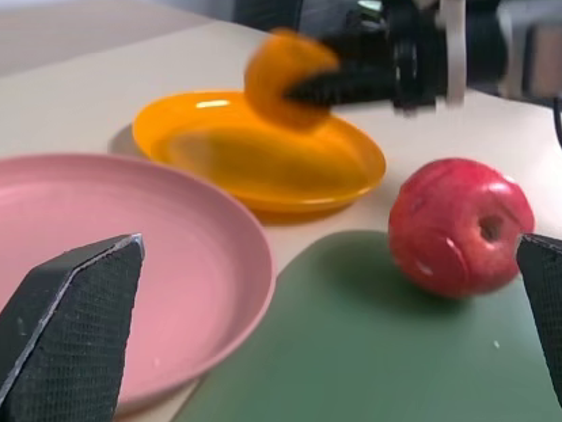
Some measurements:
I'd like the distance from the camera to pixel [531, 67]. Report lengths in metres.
0.33 metres.
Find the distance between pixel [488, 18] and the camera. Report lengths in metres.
0.32 metres.
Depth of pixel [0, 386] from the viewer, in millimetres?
58 millimetres.
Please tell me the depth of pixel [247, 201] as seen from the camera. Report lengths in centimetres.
35 centimetres.
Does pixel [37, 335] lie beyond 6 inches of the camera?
No.
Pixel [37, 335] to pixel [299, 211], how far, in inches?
12 inches.
